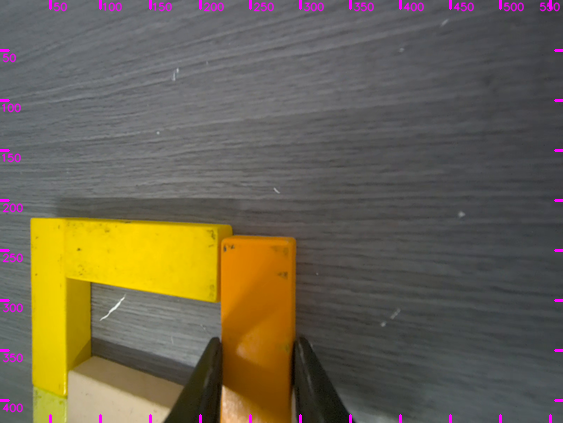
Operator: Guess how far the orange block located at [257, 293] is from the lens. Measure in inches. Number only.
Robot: 3.3
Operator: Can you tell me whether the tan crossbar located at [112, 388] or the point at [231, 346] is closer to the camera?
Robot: point at [231, 346]
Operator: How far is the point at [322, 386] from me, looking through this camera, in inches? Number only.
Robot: 2.7
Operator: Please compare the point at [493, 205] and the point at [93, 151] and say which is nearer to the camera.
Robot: point at [493, 205]
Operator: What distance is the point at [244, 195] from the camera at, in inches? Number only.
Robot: 4.1
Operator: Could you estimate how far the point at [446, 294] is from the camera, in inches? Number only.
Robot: 3.4
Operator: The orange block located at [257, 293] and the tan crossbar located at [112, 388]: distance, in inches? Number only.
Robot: 3.8
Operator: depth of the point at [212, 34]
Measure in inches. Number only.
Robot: 4.2
